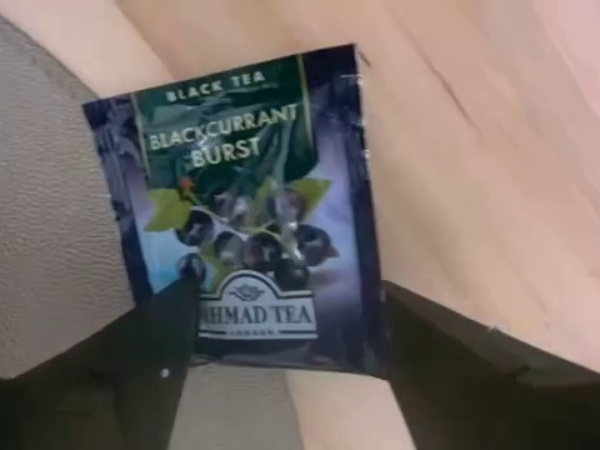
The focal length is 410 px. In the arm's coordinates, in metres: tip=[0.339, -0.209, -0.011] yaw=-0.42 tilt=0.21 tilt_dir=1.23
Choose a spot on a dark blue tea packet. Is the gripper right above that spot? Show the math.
Dark blue tea packet: at (250, 214)
Where the gripper would land: (287, 296)
Error right in the picture ≈ -0.010 m
Error up in the picture ≈ 0.024 m
Picture right, in the arm's axes = (cos(yaw), sin(yaw)) = (cos(-0.42), sin(-0.42)) = (0.913, -0.408)
Picture up, in the arm's axes = (-sin(yaw), cos(yaw)) = (0.408, 0.913)
Move = error right · picture right + error up · picture up = -0.010 · (0.913, -0.408) + 0.024 · (0.408, 0.913) = (0.001, 0.026) m
New position = tip + move = (0.339, -0.209) + (0.001, 0.026) = (0.340, -0.183) m
Length of the move = √(0.001² + 0.026²) = 0.026 m
Lined up (within 0.02 m)? 0.026 ≥ 0.02, so no
